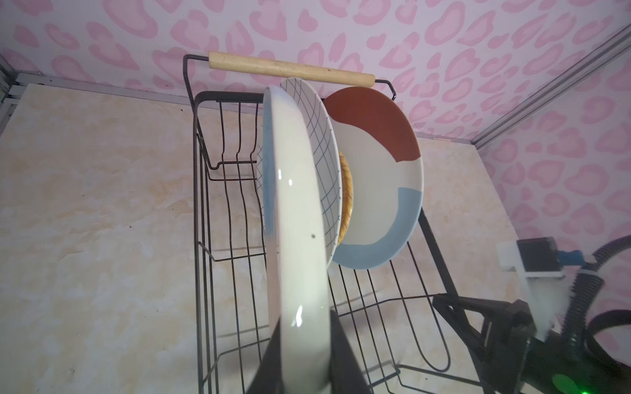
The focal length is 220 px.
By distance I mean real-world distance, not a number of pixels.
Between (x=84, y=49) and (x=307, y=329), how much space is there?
0.59 m

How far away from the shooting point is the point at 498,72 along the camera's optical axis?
53.6cm

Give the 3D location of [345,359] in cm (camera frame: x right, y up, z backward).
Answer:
(1.2, -4.6, -6.6)

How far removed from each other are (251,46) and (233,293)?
1.374 feet

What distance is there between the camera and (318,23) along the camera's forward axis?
0.40 m

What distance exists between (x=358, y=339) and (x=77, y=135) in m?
0.59

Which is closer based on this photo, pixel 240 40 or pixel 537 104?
pixel 240 40

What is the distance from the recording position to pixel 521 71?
540mm

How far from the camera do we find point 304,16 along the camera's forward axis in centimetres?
38.9

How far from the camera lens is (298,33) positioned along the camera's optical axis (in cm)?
41.1

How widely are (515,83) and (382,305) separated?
63.5 centimetres

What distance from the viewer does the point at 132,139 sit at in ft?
1.33

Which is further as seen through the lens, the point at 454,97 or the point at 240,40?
the point at 454,97

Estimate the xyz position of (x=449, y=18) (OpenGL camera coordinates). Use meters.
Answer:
(0.272, 0.320, -0.420)

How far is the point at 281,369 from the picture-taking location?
0.06 meters

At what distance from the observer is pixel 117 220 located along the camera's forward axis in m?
0.35

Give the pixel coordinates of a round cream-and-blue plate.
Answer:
(296, 204)

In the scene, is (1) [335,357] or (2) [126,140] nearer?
(1) [335,357]
